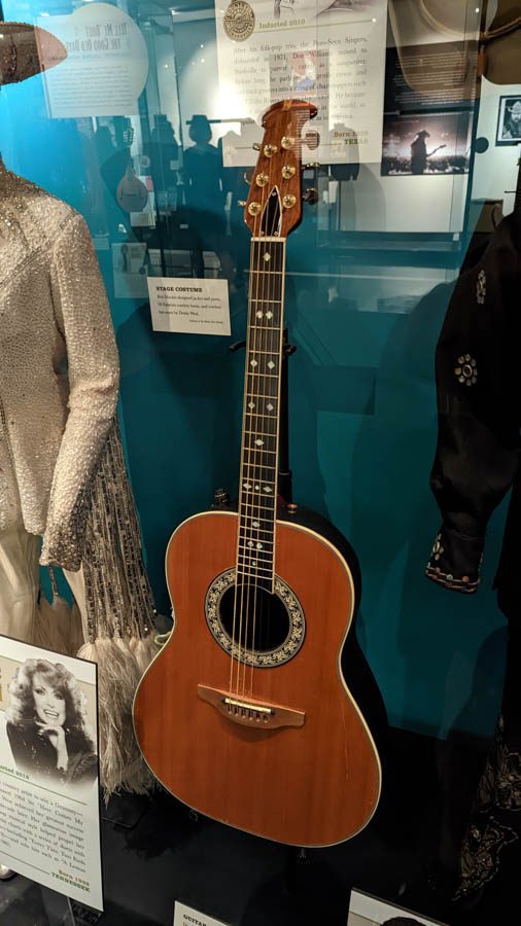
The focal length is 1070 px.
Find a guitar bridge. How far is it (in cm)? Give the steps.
Position in the image: (250, 710)
Edges: (198, 695), (303, 724)
Size in pixels = √((303 − 198)² + (724 − 695)²) = 109 px
Real size ≈ 16.4 cm
Distance = focal length × real size / size in pixels = 1070 × 16.4 / 109 = 161.0 cm
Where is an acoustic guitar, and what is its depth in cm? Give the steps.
Position in the image: (263, 604)
Edges: (263, 835), (273, 105)
Size in pixels = √((273 − 263)² + (835 − 105)²) = 730 px
Real size ≈ 108.8 cm
Distance = focal length × real size / size in pixels = 1070 × 108.8 / 730 = 159.5 cm
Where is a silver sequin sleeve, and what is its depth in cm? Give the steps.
Position in the image: (83, 387)
Edges: (71, 569), (83, 220)
Size in pixels = √((83 − 71)² + (569 − 220)²) = 349 px
Real size ≈ 51.2 cm
Distance = focal length × real size / size in pixels = 1070 × 51.2 / 349 = 157.0 cm
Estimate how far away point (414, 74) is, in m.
1.567
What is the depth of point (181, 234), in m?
1.805
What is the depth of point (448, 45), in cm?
153.8
